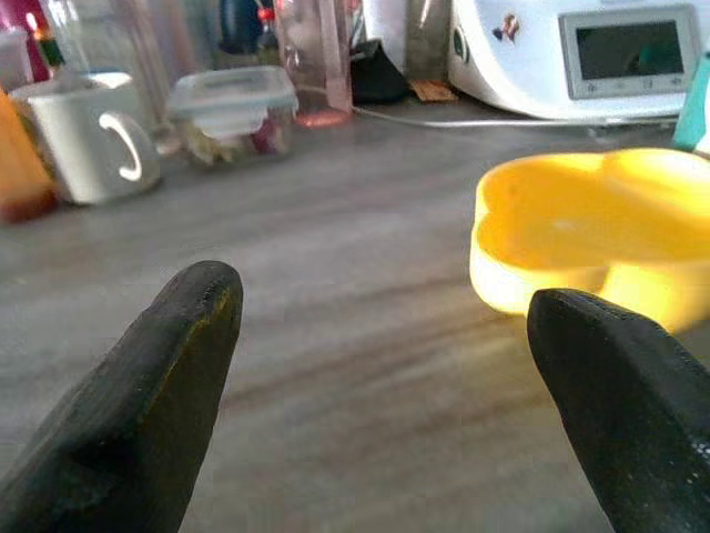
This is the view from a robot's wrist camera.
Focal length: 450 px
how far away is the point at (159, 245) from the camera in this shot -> Looks like 28.9 cm.
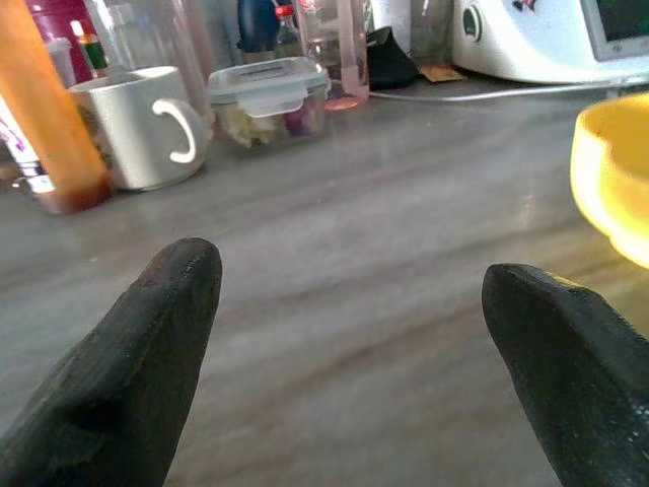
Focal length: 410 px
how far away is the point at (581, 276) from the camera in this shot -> Looks like 17.6 cm.
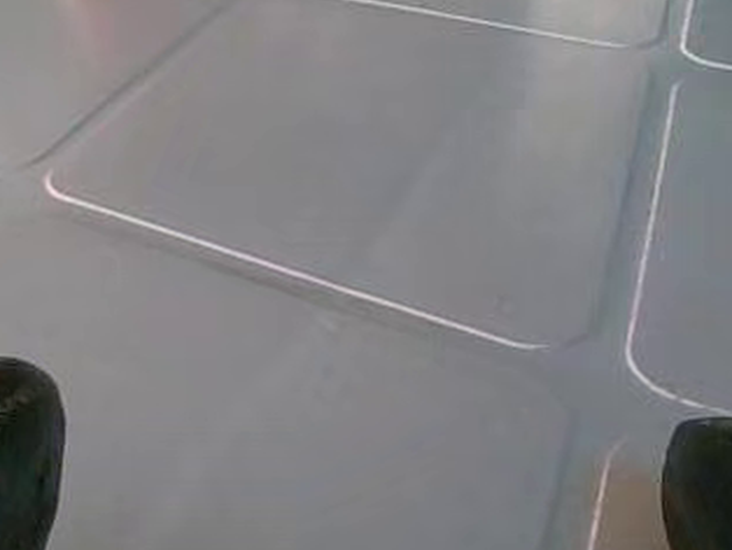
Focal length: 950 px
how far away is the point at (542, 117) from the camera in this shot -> Looks like 18.3 cm.
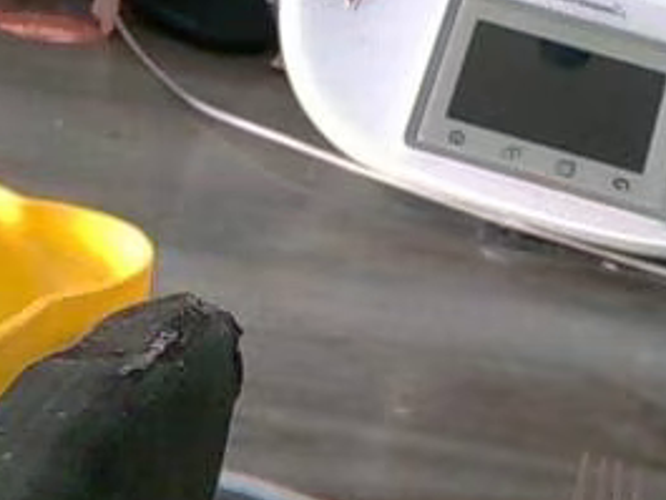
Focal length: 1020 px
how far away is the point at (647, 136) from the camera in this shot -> Looks like 44.0 cm.
